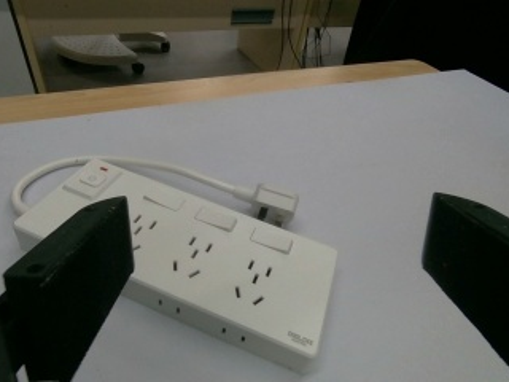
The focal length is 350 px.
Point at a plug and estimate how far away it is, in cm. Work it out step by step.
Pixel: (272, 201)
Edges: (252, 198), (292, 211)
Size in the image = sqrt((292 - 252)^2 + (211 - 198)^2) = 42 px
Physical size: about 3.4 cm
Depth = focal length * physical size / size in the image = 350 * 3.4 / 42 = 28.3 cm
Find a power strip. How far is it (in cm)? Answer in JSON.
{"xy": [233, 274], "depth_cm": 22.8}
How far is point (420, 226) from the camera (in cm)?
32.1
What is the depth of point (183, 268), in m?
0.226
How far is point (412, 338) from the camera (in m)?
0.237
